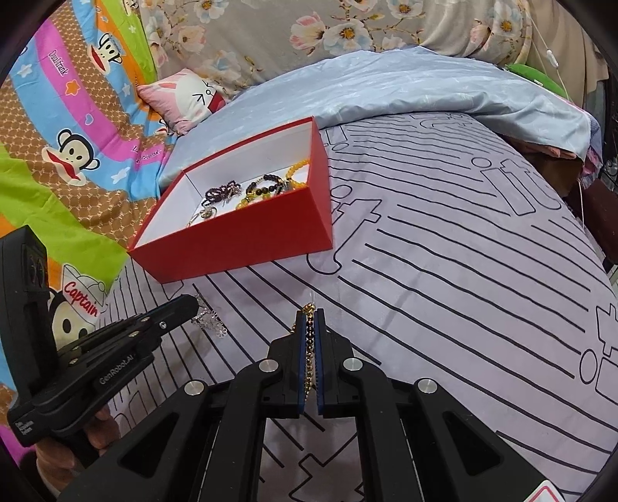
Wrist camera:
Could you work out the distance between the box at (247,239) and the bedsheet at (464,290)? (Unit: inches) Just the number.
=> 6.9
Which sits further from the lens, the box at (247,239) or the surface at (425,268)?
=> box at (247,239)
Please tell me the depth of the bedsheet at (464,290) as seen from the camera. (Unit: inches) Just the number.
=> 5.6
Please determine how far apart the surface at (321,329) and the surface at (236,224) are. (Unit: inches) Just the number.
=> 4.8
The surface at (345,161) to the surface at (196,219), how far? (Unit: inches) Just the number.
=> 9.2
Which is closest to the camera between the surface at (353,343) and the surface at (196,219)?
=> surface at (353,343)
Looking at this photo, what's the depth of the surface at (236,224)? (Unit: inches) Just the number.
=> 7.4
